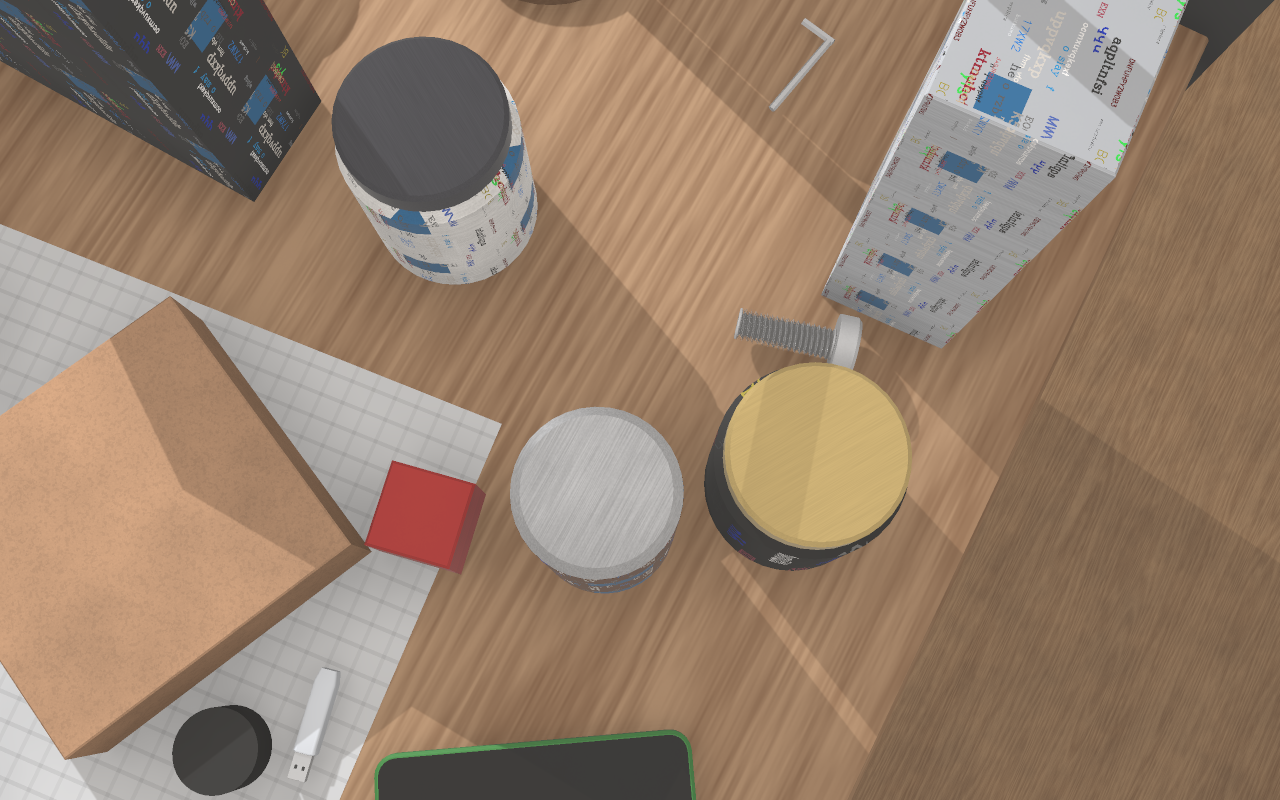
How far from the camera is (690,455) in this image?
0.579m

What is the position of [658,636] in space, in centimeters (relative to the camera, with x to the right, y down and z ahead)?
(0.9, 11.0, 56.1)

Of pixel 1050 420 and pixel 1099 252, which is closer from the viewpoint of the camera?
pixel 1099 252

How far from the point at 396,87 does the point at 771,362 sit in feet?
0.717

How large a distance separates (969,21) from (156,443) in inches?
15.00

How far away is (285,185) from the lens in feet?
1.989

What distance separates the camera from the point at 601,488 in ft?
1.485

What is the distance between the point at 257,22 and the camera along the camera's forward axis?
52.4 cm

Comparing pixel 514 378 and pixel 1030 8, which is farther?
pixel 514 378

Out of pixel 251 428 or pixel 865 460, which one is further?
pixel 251 428

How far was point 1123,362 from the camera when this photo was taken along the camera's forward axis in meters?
1.238

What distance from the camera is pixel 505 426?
0.581 metres

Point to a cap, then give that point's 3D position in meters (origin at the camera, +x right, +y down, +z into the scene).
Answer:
(221, 749), at (-0.184, 0.154, 0.530)

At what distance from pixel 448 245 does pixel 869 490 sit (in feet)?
0.698

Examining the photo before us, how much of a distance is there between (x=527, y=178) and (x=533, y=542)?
0.183 meters

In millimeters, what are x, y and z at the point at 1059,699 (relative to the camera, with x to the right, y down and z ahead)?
(408, 291, 1169)

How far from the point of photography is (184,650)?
0.517 metres

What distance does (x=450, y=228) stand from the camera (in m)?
0.514
